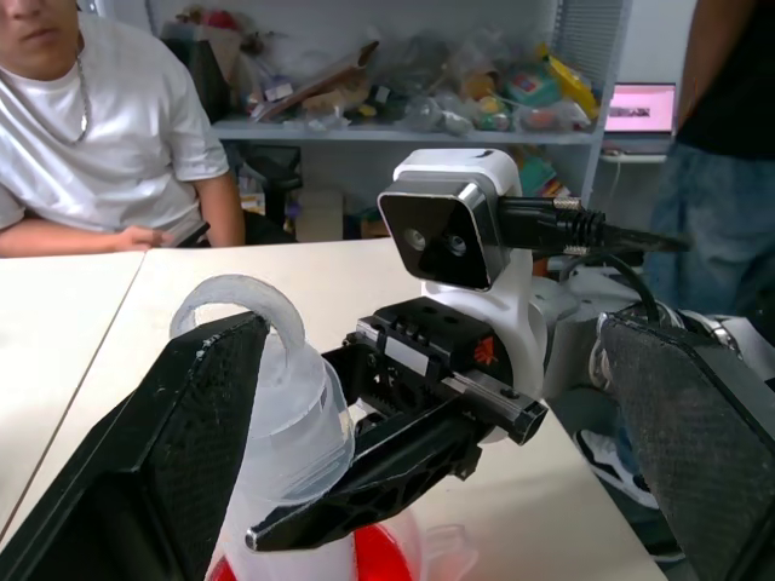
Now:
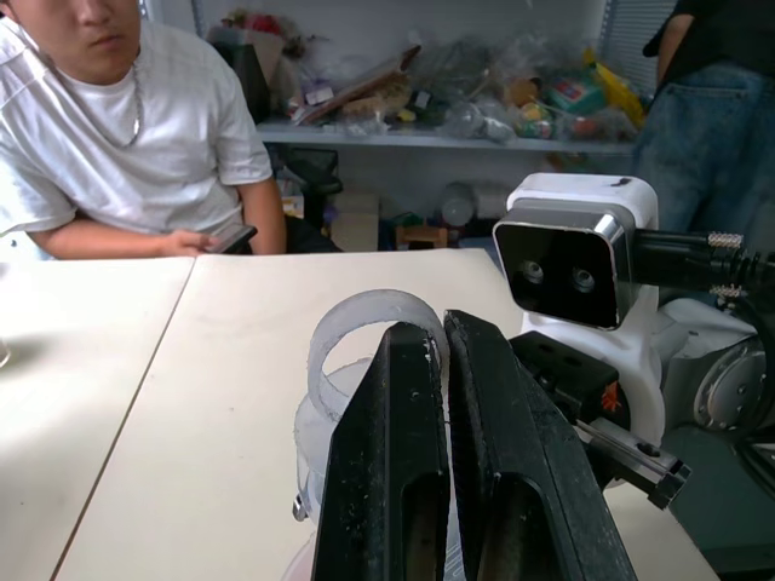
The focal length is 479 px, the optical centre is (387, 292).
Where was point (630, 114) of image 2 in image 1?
[583, 105]
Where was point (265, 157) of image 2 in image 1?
[221, 153]
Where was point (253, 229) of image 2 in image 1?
[206, 224]
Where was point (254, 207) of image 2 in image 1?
[211, 203]
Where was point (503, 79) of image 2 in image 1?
[460, 73]
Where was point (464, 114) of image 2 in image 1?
[423, 108]
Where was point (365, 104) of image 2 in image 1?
[324, 100]
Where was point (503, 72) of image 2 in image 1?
[460, 66]
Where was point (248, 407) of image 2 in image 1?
hidden
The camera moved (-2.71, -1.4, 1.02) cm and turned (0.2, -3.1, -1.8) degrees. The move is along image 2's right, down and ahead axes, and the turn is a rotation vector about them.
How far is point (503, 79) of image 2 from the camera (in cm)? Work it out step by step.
In image 1: (460, 73)
Lens distortion: small
Without the rotation = (460, 73) rotated by (-0.2, 3.1, 1.8) degrees = (494, 76)
Disparity in x = 494 - 503 = -9 px, too small to triangulate
Estimated depth ≈ 147.8 cm
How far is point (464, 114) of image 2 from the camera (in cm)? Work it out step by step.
In image 1: (423, 108)
Lens distortion: small
Without the rotation = (423, 108) rotated by (-0.2, 3.1, 1.8) degrees = (455, 110)
Disparity in x = 455 - 464 = -9 px, too small to triangulate
Estimated depth ≈ 140.2 cm
